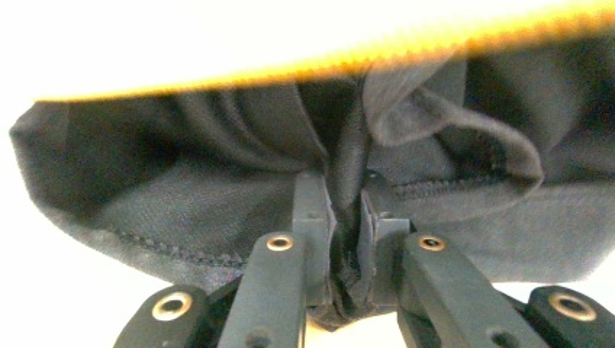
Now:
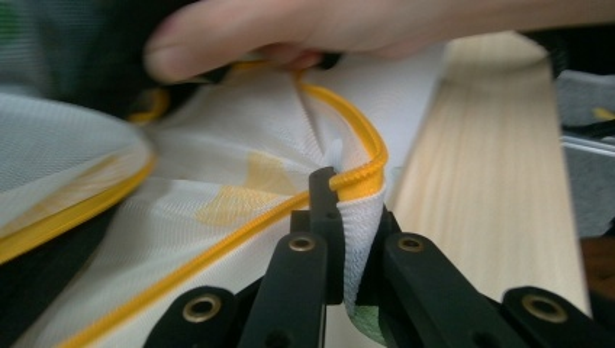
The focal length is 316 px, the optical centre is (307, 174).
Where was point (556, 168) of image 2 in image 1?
out of view
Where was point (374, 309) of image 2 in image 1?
on the gripper
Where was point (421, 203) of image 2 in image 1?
out of view
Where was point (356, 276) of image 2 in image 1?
moved
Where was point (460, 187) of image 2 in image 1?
out of view
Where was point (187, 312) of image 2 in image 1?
on the gripper
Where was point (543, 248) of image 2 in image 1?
out of view
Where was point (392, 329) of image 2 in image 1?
on the gripper
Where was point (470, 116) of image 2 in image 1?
out of view
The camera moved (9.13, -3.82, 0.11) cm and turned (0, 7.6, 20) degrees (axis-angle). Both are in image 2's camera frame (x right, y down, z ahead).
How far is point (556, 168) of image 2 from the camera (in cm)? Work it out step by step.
Same point in image 1: out of view, so can't triangulate
Estimated depth ≈ 15.9 cm
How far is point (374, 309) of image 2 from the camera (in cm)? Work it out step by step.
Same point in image 1: it moves with the camera, so can't triangulate
Estimated depth ≈ 8.2 cm
